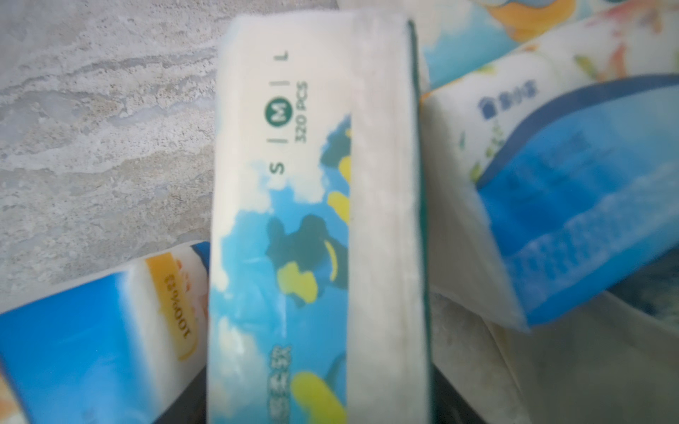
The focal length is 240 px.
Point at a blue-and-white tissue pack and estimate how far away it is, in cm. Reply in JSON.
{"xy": [104, 342], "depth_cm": 7.2}
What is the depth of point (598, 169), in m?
0.06
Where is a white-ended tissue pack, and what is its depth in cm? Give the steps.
Location: (550, 136)
Edges: (550, 32), (550, 320)
Size in the image = 320 − 32 = 288 px
Physical size ≈ 7.8 cm
Distance = focal length × physical size ÷ size in the image = 240 × 7.8 ÷ 288 = 6.5 cm
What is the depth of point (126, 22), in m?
0.14
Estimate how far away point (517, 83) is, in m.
0.06
